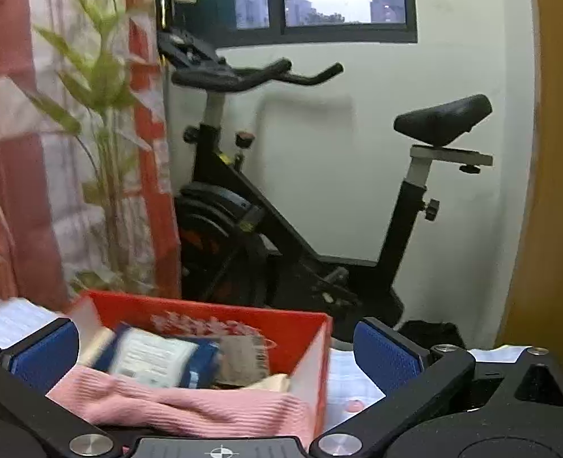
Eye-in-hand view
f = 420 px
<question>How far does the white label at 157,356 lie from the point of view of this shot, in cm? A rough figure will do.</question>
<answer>43 centimeters.</answer>
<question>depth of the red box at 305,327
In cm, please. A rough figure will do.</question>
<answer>Depth: 47 centimeters.</answer>
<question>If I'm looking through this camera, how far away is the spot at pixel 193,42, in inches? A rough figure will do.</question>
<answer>Looks like 46 inches.</answer>
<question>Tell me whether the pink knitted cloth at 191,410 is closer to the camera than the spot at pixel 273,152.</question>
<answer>Yes</answer>
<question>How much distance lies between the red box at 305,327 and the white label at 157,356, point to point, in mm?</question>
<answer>~167 millimeters</answer>
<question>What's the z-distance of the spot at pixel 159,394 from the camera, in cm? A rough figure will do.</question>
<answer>Looks like 36 centimeters.</answer>
